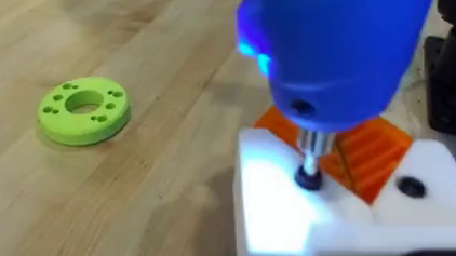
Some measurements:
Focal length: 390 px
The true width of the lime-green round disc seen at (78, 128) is 0.085 m.
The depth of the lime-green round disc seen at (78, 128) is 0.373 m.
